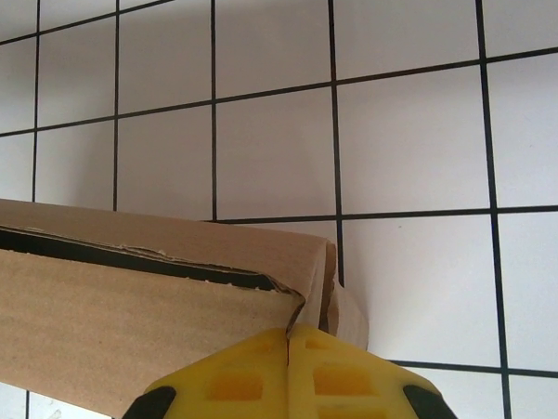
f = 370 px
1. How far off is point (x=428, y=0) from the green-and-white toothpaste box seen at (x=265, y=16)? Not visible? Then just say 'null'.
null
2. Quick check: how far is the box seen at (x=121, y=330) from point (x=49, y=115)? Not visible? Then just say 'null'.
About 33.0 cm
